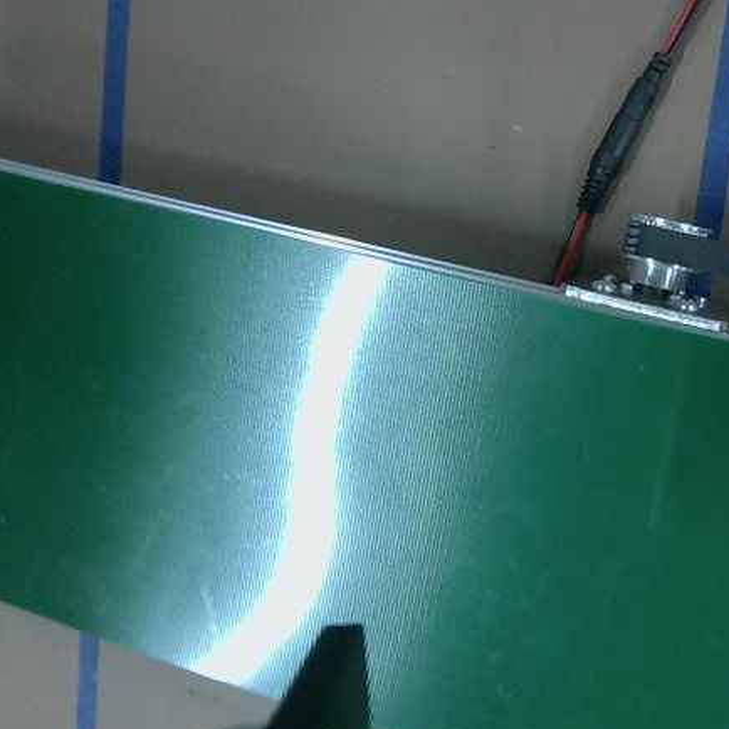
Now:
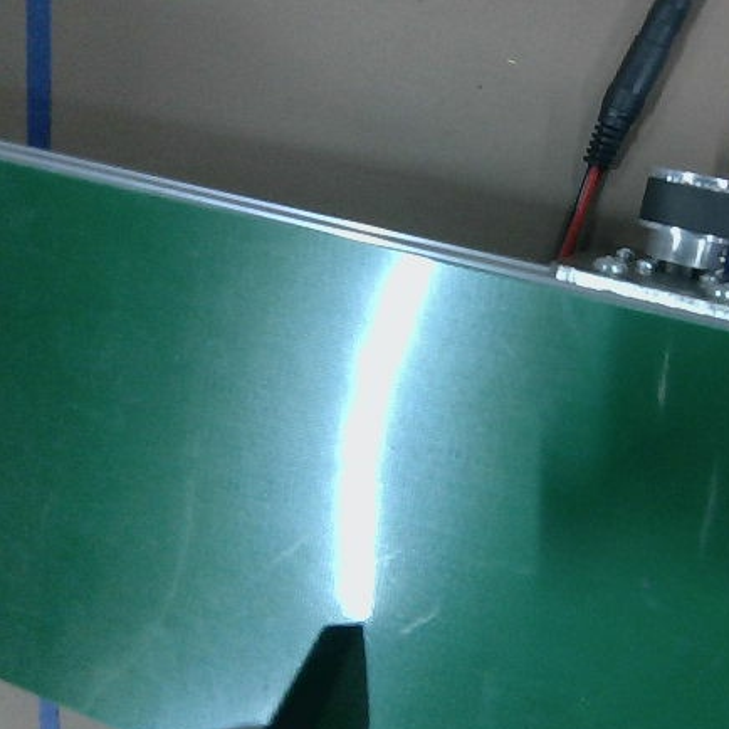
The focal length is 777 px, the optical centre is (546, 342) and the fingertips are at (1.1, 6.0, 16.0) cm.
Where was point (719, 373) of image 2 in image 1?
[683, 364]
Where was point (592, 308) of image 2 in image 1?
[590, 316]
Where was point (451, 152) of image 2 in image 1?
[467, 196]
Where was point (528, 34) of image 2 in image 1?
[531, 107]
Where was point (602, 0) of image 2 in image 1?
[590, 83]
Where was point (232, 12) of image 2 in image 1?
[284, 80]
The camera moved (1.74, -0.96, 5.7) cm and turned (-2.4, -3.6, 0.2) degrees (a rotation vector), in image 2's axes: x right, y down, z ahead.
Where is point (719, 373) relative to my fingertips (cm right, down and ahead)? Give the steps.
Match in image 1: (683, 364)
Lens distortion: small
Corrected for the turn = (683, 364) rotated by (2.4, 3.6, -0.2) degrees = (734, 331)
Shift in y = 331 - 373 = -42 px
Pixels from centre = 331 - 342 = -11 px
Depth = (focal length * move down - pixels from centre * move ahead) / shift = (777 * (-0.96) - (-11) * 5.7) / (-42) = (-745.92 - (-62.7)) / (-42) = -683.22 / (-42) = 16.3 cm
Right of the camera = (x - centre x) * depth / focal length = (719 - 546) * 16.3 / 777 = 3.6 cm
Down from the camera = (y - centre y) * depth / focal length = (373 - 342) * 16.3 / 777 = 0.7 cm
Offset = (right, down, depth) - fingertips = (3.6, 0.7, 16.3) - (1.1, 6.0, 16.0) = (2.5, -5.3, 0.3) cm
Between the fingers? no
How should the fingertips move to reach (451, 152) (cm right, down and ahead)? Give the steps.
Match in image 1: (467, 196)
Lens distortion: small
Corrected for the turn = (467, 196) rotated by (2.4, 3.6, -0.2) degrees = (515, 163)
Shift in x = 515 - 451 = 64 px
Pixels from centre = 515 - 546 = -31 px
Depth = (focal length * move right - pixels from centre * move ahead) / shift = (777 * 1.74 - (-31) * 5.7) / 64 = (1351.98 - (-176.7)) / 64 = 1528.68 / 64 = 23.9 cm
Right of the camera = (x - centre x) * depth / focal length = (451 - 546) * 23.9 / 777 = -2.9 cm
Down from the camera = (y - centre y) * depth / focal length = (152 - 342) * 23.9 / 777 = -5.8 cm
Offset = (right, down, depth) - fingertips = (-2.9, -5.8, 23.9) - (1.1, 6.0, 16.0) = (-4.0, -11.8, 7.9) cm
Between the fingers? no
